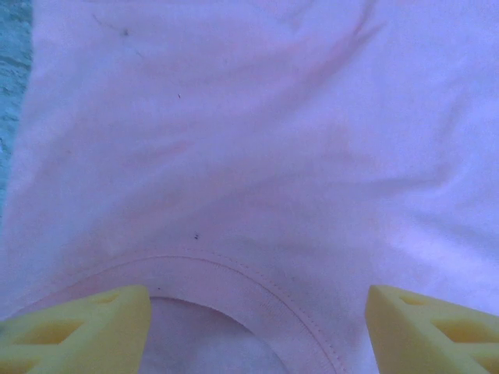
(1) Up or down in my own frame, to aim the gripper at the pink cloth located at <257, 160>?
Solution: up
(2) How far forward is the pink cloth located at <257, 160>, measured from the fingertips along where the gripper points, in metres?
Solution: 0.048 metres
